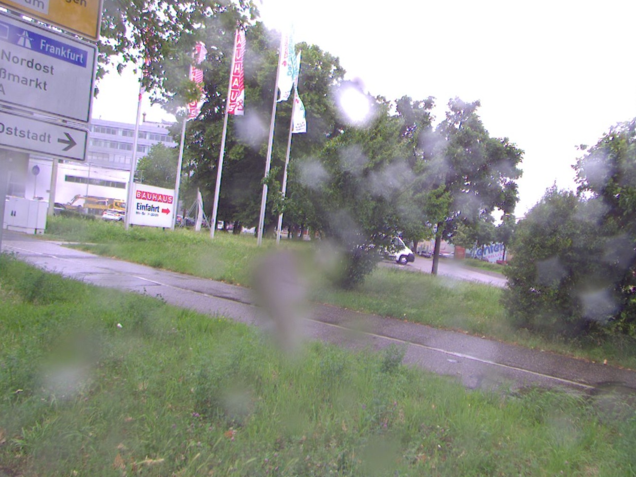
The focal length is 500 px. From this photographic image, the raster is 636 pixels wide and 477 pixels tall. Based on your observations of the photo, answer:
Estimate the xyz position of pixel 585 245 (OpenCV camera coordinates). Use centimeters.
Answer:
(470, 11, 836)

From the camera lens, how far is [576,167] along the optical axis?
32.0ft

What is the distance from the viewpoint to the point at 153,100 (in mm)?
8293

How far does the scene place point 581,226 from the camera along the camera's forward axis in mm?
8599

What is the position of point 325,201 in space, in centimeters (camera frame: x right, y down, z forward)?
(22, -85, 1238)

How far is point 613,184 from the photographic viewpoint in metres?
8.83

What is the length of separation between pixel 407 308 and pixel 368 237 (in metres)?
2.76

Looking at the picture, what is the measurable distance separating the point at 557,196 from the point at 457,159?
26.4 ft

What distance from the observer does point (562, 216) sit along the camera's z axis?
9.34m

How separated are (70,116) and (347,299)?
248 inches

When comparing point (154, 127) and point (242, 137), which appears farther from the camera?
point (242, 137)

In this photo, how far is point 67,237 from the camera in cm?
2260

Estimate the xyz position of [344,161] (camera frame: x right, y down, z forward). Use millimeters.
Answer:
(713, -1939, 13386)

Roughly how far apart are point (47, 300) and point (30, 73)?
3.00 meters

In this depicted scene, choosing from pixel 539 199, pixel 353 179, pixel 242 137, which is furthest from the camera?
pixel 242 137

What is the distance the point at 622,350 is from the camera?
27.2 ft

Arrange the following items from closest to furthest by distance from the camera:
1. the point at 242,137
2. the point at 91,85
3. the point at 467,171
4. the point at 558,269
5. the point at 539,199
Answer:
the point at 91,85, the point at 558,269, the point at 539,199, the point at 467,171, the point at 242,137

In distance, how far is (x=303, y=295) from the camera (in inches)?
463

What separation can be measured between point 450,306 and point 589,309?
11.1 feet

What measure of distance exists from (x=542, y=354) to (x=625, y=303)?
7.14 feet

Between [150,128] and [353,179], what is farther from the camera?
[353,179]

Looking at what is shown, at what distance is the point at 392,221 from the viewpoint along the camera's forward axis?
1302cm

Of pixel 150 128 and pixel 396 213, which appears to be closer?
pixel 150 128
